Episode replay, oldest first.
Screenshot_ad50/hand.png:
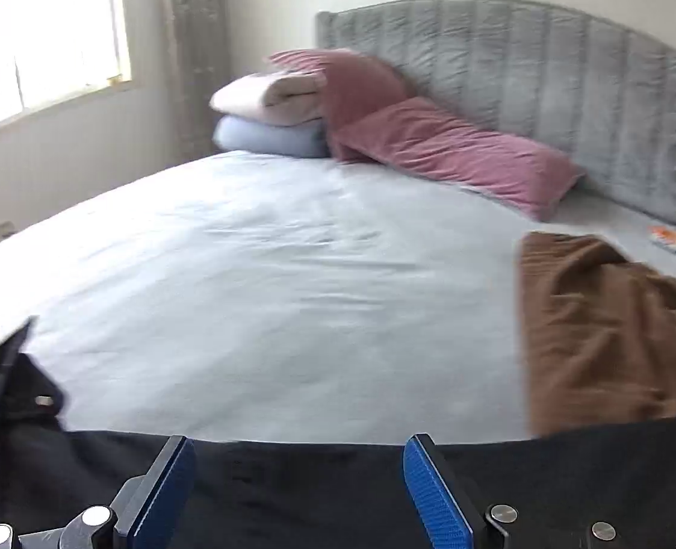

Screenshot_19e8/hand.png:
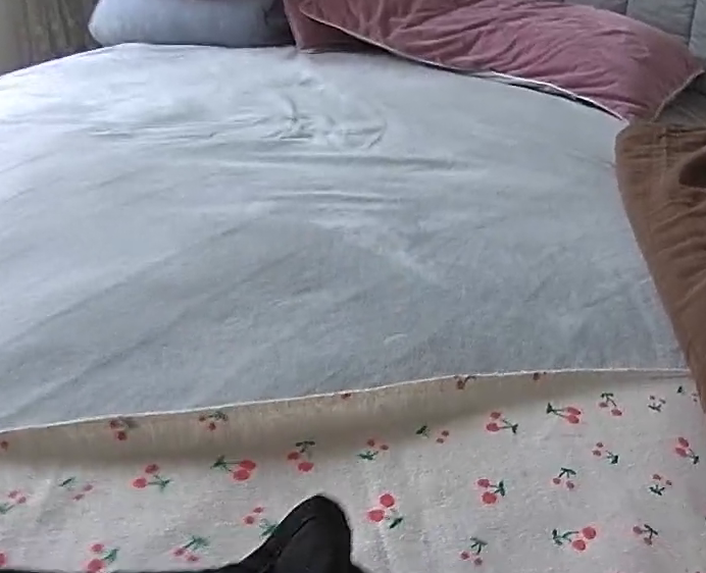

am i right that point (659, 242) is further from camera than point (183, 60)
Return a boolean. false
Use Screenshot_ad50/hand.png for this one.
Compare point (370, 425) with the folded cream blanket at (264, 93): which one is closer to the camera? point (370, 425)
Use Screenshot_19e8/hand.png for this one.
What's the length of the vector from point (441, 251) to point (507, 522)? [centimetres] 23.1
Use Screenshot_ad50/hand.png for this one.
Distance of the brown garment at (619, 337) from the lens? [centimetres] 36.6
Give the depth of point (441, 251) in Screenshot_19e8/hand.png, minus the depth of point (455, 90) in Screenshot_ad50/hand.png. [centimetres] -78.4
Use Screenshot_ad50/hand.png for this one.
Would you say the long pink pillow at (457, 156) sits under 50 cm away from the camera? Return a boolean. false
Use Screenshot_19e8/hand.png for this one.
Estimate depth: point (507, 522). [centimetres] 22.8
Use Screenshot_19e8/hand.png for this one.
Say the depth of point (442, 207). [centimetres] 49.8
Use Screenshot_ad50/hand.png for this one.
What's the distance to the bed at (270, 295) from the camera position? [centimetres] 51.4
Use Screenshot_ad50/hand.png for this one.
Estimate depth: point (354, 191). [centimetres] 92.7
